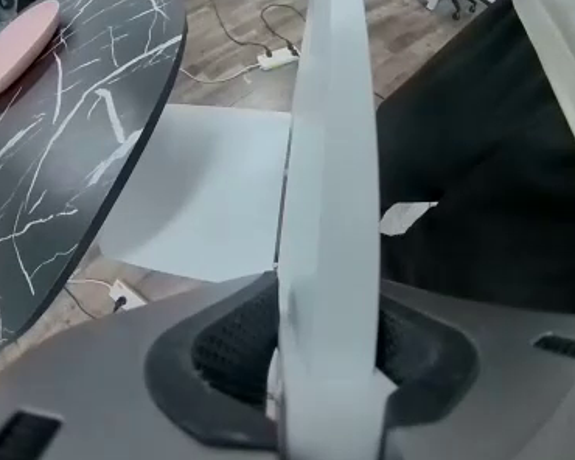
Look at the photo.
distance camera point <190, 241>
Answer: 45.2 cm
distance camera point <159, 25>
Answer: 21.8 cm
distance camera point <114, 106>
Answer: 19.9 cm
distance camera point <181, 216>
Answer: 45.5 cm
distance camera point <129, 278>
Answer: 86.2 cm
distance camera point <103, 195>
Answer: 18.7 cm
